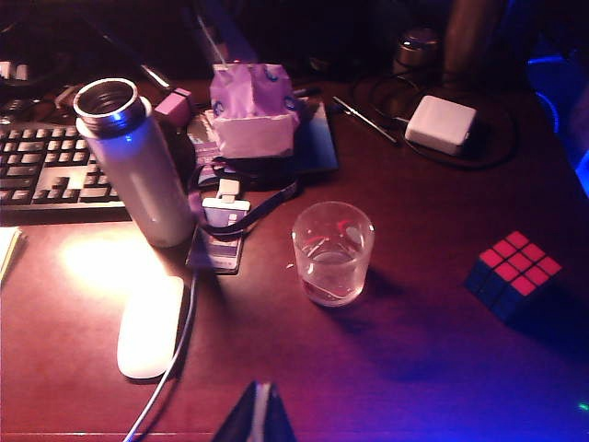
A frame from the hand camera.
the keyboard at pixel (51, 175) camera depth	56.1 centimetres.
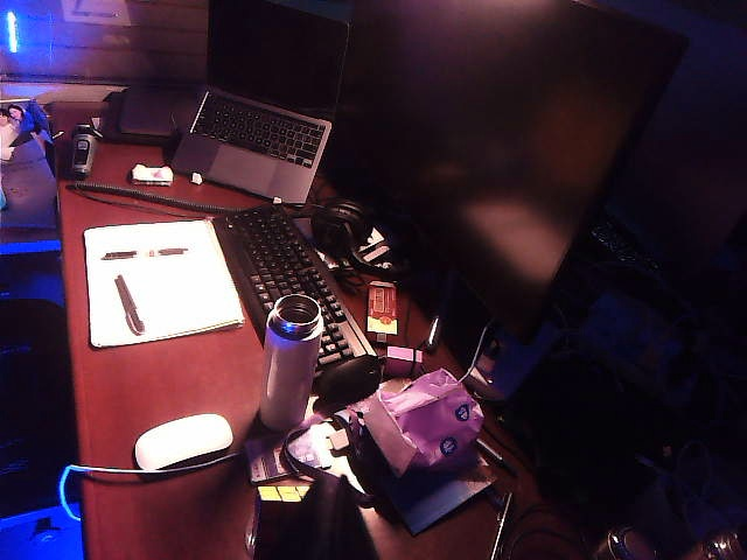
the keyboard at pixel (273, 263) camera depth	96.3 centimetres.
